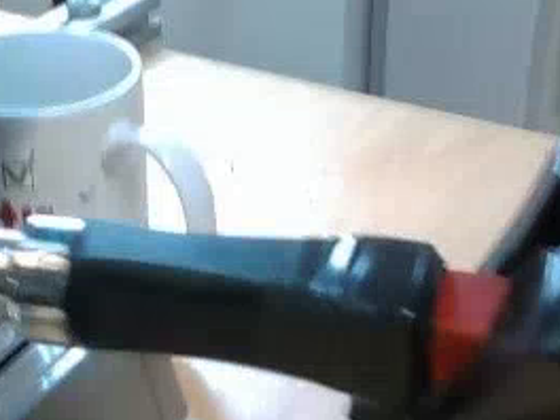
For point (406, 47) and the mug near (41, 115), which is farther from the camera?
It's point (406, 47).
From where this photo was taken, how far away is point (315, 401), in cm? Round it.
I'd say 47 centimeters.
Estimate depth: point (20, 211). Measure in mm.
Point (20, 211) sits about 472 millimeters away.
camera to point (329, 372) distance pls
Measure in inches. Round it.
It's about 9 inches away.
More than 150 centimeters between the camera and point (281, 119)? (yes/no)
no
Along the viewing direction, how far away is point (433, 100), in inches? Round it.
That's 53 inches.
